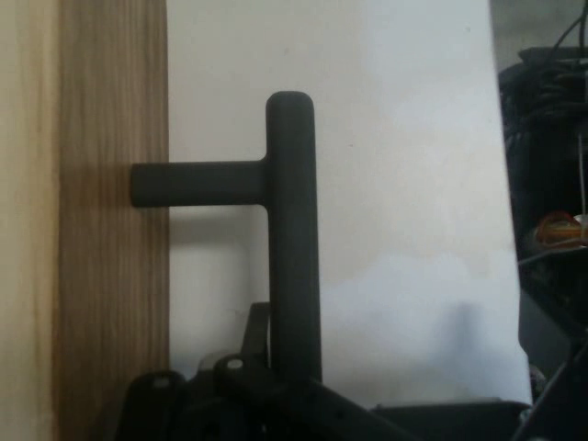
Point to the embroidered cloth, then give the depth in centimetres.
not in frame
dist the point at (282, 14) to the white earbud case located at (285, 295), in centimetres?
white earbud case not visible
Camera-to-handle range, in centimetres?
14.6 cm
